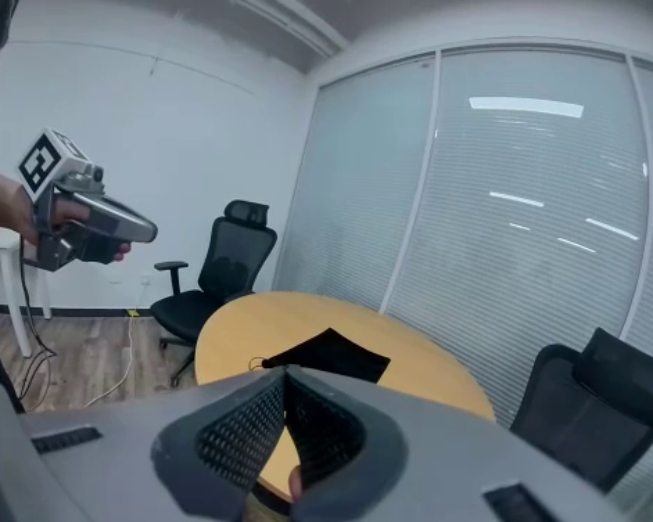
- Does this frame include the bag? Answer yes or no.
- yes
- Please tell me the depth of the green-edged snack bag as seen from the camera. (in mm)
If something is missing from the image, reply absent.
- absent
